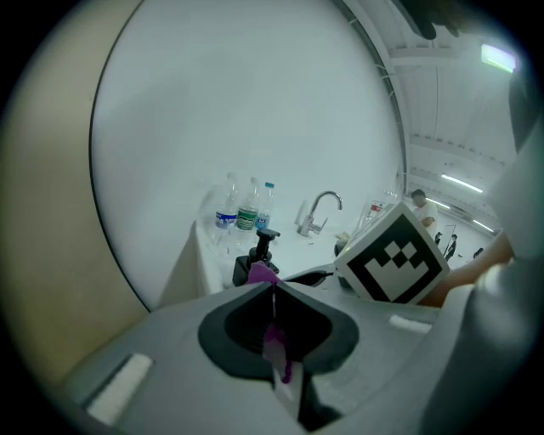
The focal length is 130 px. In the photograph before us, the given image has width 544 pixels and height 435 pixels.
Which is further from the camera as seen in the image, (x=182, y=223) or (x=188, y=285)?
(x=188, y=285)

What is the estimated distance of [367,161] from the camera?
1006mm

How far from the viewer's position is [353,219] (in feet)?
3.973

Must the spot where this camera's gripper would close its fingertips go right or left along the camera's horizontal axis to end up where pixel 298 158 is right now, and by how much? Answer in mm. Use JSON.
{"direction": "right", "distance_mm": 112}

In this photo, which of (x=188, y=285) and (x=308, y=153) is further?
(x=308, y=153)

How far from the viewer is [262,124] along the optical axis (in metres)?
0.412

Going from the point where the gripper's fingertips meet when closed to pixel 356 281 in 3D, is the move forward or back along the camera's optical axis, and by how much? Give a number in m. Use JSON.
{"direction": "back", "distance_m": 0.037}

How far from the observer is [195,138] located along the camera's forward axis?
0.321 metres

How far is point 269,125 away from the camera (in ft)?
1.404

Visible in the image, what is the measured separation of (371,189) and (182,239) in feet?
5.835

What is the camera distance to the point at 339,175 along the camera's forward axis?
79.4 centimetres

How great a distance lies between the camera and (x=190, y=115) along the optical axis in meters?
0.284

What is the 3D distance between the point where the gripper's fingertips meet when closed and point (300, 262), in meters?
0.384

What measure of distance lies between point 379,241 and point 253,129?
49.2 centimetres

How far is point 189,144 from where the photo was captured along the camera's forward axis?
1.040 ft

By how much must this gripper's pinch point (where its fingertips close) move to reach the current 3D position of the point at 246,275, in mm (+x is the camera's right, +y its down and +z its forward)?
(-57, 53, 112)

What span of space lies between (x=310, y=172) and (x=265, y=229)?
51.8 centimetres

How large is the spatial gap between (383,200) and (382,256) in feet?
5.101

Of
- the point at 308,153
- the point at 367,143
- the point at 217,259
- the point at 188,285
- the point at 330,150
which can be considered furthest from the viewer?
the point at 367,143

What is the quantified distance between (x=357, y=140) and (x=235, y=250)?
1117 mm

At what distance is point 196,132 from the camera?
31.4 cm

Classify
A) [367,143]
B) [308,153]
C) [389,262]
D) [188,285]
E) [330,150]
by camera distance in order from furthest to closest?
1. [367,143]
2. [330,150]
3. [308,153]
4. [188,285]
5. [389,262]

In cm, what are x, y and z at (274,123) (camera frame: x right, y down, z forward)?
(0.8, -36.9, 43.5)

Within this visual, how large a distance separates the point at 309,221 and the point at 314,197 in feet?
0.527

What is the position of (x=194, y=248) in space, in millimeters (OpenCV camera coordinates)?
(-296, 116, 434)

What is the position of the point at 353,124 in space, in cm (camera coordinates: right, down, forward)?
(57.1, -66.7, 70.5)

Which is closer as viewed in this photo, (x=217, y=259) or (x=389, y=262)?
(x=389, y=262)
